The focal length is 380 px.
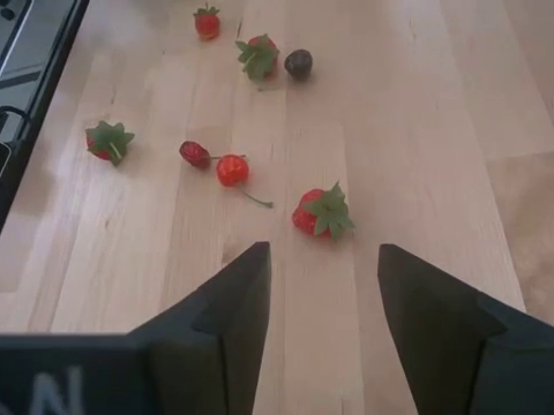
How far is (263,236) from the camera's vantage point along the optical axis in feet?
0.887

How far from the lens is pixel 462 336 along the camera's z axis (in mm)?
63

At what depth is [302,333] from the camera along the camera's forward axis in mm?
232

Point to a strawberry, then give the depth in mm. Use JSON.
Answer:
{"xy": [320, 212], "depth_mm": 236}

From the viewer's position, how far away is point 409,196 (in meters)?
0.251

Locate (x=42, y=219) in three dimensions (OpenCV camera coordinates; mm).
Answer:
(-215, 11, 347)

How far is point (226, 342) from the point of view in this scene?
6.1 cm

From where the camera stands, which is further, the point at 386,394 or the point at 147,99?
the point at 147,99

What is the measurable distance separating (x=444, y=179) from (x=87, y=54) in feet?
1.398

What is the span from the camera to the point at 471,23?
0.986ft

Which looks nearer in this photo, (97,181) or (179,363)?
(179,363)

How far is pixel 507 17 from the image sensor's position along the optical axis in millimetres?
292

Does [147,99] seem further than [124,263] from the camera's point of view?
Yes

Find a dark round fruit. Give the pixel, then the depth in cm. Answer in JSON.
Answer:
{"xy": [298, 63], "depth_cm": 31.4}

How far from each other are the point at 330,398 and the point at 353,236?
9.9 centimetres

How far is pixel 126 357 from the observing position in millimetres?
34

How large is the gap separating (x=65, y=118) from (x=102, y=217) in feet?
0.500

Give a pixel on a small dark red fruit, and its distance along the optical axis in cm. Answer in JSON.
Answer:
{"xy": [194, 155], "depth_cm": 30.2}

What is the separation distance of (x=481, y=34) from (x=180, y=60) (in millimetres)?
282

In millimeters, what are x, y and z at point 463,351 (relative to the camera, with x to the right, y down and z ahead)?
(32, 25, 63)
